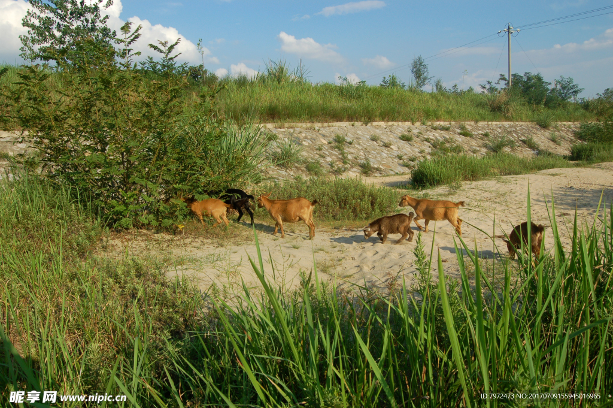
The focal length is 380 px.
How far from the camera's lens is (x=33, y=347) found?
2.53 metres

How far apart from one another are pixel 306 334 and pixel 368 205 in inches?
202

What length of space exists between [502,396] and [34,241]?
170 inches

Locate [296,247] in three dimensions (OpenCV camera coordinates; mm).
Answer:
(-131, 581, 5031)

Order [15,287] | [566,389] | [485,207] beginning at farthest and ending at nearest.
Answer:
[485,207] > [15,287] > [566,389]

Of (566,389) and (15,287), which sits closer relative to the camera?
(566,389)

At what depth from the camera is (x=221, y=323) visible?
8.89 ft

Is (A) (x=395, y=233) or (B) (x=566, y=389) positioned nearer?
(B) (x=566, y=389)

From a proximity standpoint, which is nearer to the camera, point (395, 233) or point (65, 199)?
point (65, 199)

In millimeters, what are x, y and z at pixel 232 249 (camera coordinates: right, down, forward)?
(-944, 581, 4836)

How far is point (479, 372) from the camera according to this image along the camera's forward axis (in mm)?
1695

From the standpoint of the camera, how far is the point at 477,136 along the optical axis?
1694 centimetres

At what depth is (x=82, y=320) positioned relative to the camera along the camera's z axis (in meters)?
2.76

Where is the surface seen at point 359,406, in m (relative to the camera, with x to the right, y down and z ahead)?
(0.24, 0.91, 1.71)

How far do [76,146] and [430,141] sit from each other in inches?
511

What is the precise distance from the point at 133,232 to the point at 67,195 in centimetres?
92

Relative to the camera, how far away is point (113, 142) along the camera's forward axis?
4.61 metres

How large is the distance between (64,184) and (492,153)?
1410 centimetres

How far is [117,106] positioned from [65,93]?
28.4 inches

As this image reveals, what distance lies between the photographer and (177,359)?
246cm

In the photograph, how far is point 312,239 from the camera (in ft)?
18.0

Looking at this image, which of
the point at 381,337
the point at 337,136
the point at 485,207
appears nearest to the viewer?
the point at 381,337

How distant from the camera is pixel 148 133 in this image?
4.84 m
